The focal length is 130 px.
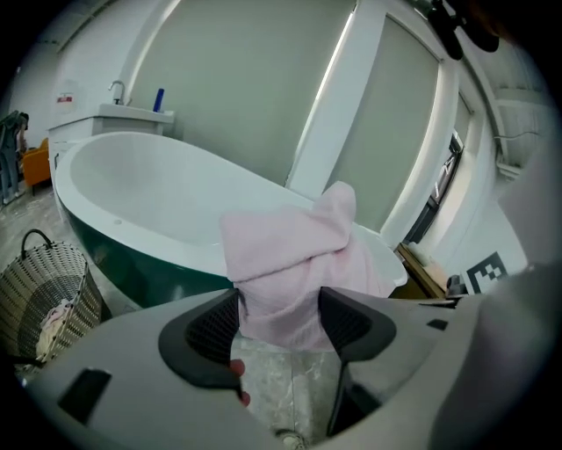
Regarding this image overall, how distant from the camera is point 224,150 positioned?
78.3cm

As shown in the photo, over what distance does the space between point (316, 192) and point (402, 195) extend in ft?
2.938

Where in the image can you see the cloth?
[290,264]

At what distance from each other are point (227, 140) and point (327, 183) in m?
0.755

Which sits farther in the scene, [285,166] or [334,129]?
[285,166]

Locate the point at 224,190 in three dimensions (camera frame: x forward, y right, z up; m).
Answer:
(0.656, -0.296, 0.185)

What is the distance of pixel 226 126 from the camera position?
0.710 metres

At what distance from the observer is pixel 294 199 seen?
30.22 inches

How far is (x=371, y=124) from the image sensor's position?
71.0cm

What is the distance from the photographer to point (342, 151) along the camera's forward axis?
0.813 meters

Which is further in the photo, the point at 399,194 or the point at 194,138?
the point at 399,194

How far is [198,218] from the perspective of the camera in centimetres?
60.2

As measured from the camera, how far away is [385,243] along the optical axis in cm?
105.2

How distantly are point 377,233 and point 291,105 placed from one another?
1.290 metres

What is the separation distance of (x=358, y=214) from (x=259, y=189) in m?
0.860

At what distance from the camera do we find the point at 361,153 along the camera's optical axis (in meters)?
0.816

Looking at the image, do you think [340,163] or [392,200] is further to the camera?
[392,200]

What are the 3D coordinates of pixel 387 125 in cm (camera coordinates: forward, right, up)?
(70.0, 80.8, 75.9)
